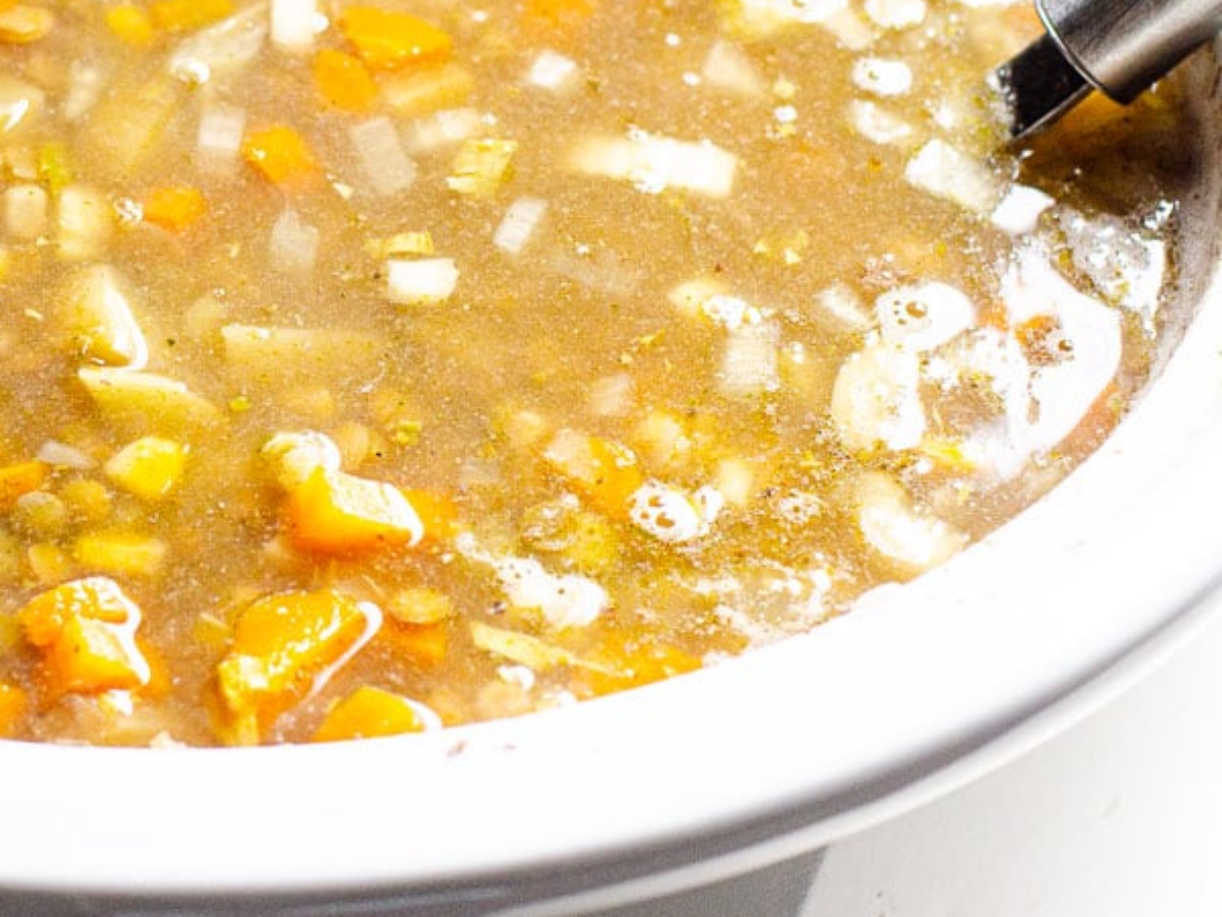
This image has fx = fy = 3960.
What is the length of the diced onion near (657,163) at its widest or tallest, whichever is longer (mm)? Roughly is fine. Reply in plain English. Based on the photo, the length of the diced onion near (657,163) is estimated at 22 mm.
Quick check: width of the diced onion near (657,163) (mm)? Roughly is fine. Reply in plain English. The diced onion near (657,163) measures 7 mm across.
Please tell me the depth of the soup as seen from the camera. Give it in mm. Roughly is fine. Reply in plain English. The soup is at a depth of 511 mm.
